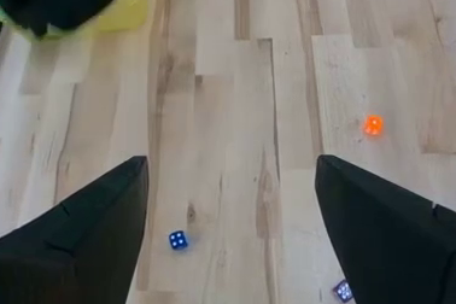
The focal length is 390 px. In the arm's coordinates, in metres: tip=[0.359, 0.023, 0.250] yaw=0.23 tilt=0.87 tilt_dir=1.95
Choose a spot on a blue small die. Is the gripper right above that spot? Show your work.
Blue small die: at (177, 240)
Spot straight below the gripper: (263, 268)
Gap right in the picture ≈ -0.075 m
Gap up in the picture ≈ 0.024 m
Picture right, in the arm's axes = (cos(yaw), sin(yaw)) = (cos(0.23), sin(0.23)) = (0.974, 0.228)
Picture up, in the arm's axes = (-sin(yaw), cos(yaw)) = (-0.228, 0.974)
Move = gap right × picture right + gap up × picture up = -0.075 × (0.974, 0.228) + 0.024 × (-0.228, 0.974) = (-0.079, 0.006) m
Target = tip + move = (0.359, 0.023) + (-0.079, 0.006) = (0.280, 0.029) m
Distance to move = √((-0.079)² + 0.006²) = 0.079 m
Lined up (within 0.02 m)? 0.079 ≥ 0.02, so no
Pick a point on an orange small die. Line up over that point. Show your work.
Orange small die: at (373, 123)
Spot straight below the gripper: (263, 268)
Gap right in the picture ≈ 0.112 m
Gap up in the picture ≈ 0.125 m
Picture right, in the arm's axes = (cos(yaw), sin(yaw)) = (cos(0.23), sin(0.23)) = (0.974, 0.228)
Picture up, in the arm's axes = (-sin(yaw), cos(yaw)) = (-0.228, 0.974)
Move = gap right × picture right + gap up × picture up = 0.112 × (0.974, 0.228) + 0.125 × (-0.228, 0.974) = (0.081, 0.147) m
Target = tip + move = (0.359, 0.023) + (0.081, 0.147) = (0.440, 0.170) m
Distance to move = √(0.081² + 0.147²) = 0.168 m
Lined up before the move (within 0.02 m)? 0.168 ≥ 0.02, so no
